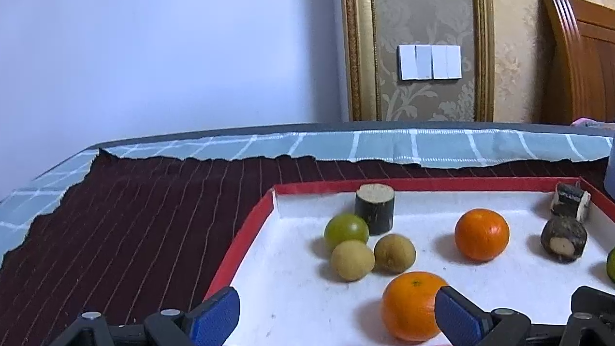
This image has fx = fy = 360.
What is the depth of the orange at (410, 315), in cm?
20.3
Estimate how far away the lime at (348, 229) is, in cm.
27.8
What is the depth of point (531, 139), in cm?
51.9
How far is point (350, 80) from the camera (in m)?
0.830
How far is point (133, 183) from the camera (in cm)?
45.2
